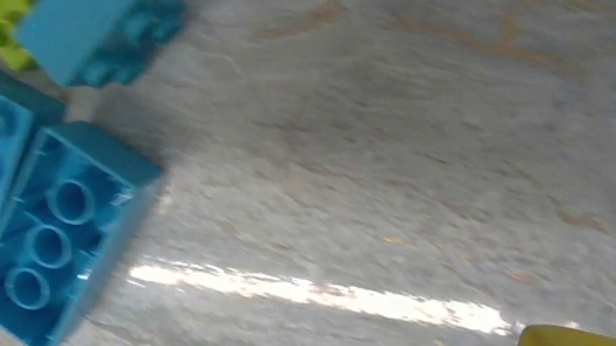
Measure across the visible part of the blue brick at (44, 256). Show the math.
Real size ≈ 6.6 cm
Edges: (4, 327), (112, 138)
Apparent size = √((112 − 4)² + (327 − 138)²) = 218 px
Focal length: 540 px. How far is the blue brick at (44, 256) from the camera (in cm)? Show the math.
Depth = focal length × real size ÷ apparent size = 540 × 6.6 ÷ 218 = 16.3 cm
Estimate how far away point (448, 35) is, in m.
0.14
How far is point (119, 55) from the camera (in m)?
0.14
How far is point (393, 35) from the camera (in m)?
0.14
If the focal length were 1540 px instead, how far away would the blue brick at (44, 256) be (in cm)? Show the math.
Depth = focal length × real size ÷ apparent size = 1540 × 6.6 ÷ 218 = 46.6 cm
